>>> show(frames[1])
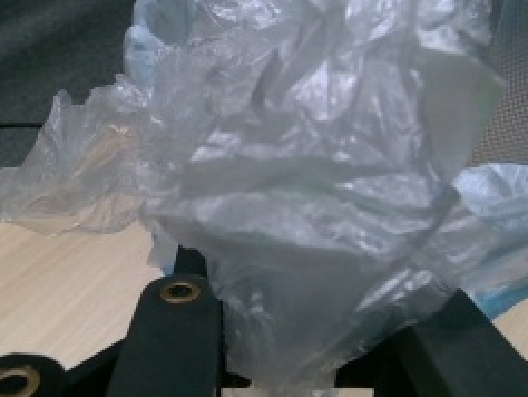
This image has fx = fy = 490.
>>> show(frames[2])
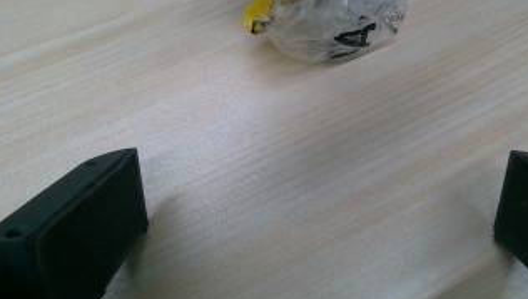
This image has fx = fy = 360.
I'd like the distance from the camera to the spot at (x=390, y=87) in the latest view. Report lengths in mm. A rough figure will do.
113
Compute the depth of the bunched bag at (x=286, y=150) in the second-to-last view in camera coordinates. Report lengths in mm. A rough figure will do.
75
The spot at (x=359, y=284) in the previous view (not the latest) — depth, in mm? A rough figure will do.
70
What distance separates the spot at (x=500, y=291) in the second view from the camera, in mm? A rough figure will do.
85
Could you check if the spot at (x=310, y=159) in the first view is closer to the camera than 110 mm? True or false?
true
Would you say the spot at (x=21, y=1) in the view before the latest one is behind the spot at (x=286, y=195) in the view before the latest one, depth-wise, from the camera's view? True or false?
true
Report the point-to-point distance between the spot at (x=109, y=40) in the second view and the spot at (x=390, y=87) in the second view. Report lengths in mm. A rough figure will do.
96
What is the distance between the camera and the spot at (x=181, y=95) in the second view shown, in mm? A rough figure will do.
117
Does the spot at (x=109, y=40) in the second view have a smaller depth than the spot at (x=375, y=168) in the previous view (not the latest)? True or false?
false
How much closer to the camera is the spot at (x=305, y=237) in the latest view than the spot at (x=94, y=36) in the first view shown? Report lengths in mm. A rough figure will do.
1544
